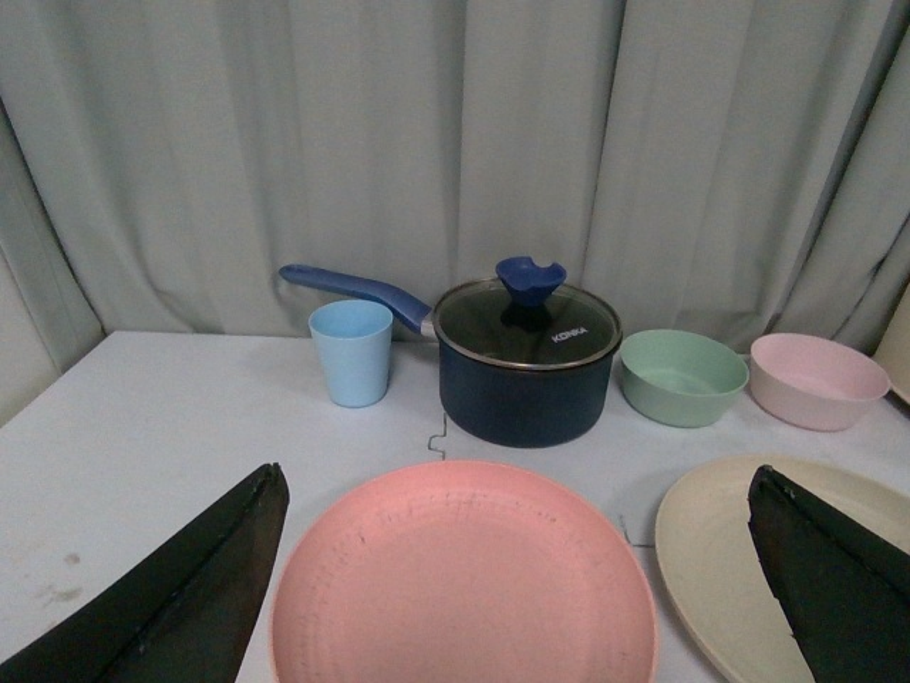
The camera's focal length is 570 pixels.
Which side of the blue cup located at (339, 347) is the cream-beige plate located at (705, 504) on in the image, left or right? right
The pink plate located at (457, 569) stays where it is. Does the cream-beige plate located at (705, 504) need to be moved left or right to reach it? left
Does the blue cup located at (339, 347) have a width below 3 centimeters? no
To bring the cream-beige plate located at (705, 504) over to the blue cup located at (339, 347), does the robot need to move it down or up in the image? up
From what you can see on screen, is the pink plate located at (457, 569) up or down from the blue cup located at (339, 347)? down
